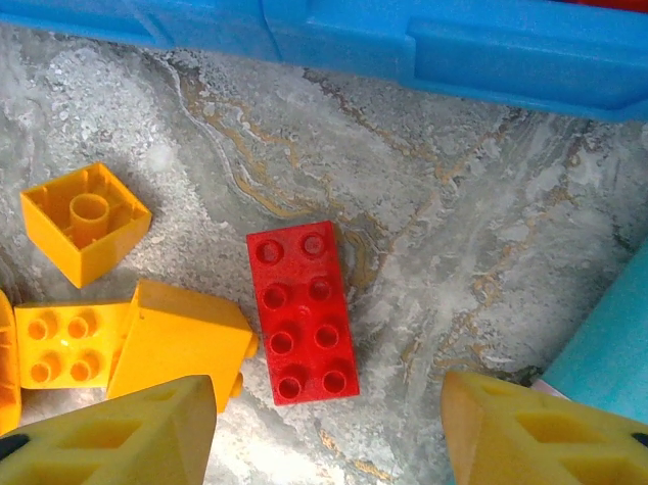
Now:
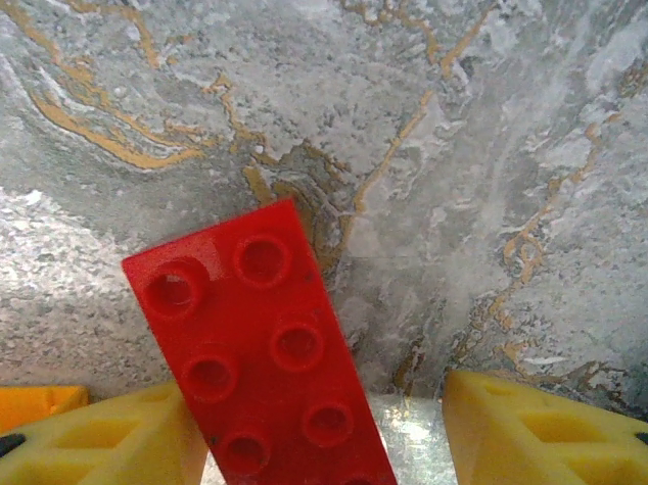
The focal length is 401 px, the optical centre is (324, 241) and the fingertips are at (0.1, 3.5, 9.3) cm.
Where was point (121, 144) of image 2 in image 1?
[271, 203]
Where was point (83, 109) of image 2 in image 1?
[256, 184]
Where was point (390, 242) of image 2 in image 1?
[407, 271]
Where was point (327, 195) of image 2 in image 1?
[374, 241]
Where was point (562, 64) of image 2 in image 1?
[511, 184]
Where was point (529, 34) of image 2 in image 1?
[492, 167]
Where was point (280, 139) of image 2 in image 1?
[352, 209]
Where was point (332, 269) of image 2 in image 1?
[372, 282]
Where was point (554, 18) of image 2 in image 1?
[506, 160]
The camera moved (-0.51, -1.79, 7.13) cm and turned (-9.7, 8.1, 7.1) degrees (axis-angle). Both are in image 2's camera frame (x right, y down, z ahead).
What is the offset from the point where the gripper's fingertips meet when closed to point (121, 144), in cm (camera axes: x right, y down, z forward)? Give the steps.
Match in image 1: (271, 203)
Lens distortion: small
Without the rotation = (271, 203) rotated by (9.7, -8.1, -7.1) degrees = (200, 142)
Shift in x = 200 − 121 = 79 px
Pixels from centre = 200 − 324 = -124 px
Depth = (focal length × move right − pixels from centre × move ahead) ÷ shift = (401 × (-0.51) − (-124) × 7.13) ÷ 79 = (-204.51 − (-884.12)) ÷ 79 = 679.61 ÷ 79 = 8.6 cm
Right of the camera = (x − centre x) × depth ÷ focal length = (121 − 324) × 8.6 ÷ 401 = -4.4 cm
Down from the camera = (y − centre y) × depth ÷ focal length = (144 − 241) × 8.6 ÷ 401 = -2.1 cm
From the fingertips = (right, down, depth) − fingertips = (-4.4, -2.1, 8.6) − (0.1, 3.5, 9.3) = (-4.5, -5.6, -0.7) cm
Between the fingers? no
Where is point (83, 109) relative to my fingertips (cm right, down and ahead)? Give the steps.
Match in image 1: (256, 184)
Lens distortion: small
Without the rotation = (256, 184) rotated by (9.7, -8.1, -7.1) degrees = (180, 122)
Shift in x = 180 − 83 = 97 px
Pixels from centre = 180 − 324 = -144 px
Depth = (focal length × move right − pixels from centre × move ahead) ÷ shift = (401 × (-0.51) − (-144) × 7.13) ÷ 97 = (-204.51 − (-1026.72)) ÷ 97 = 822.21 ÷ 97 = 8.5 cm
Right of the camera = (x − centre x) × depth ÷ focal length = (83 − 324) × 8.5 ÷ 401 = -5.1 cm
Down from the camera = (y − centre y) × depth ÷ focal length = (109 − 241) × 8.5 ÷ 401 = -2.8 cm
From the fingertips = (right, down, depth) − fingertips = (-5.1, -2.8, 8.5) − (0.1, 3.5, 9.3) = (-5.2, -6.3, -0.8) cm
Between the fingers? no
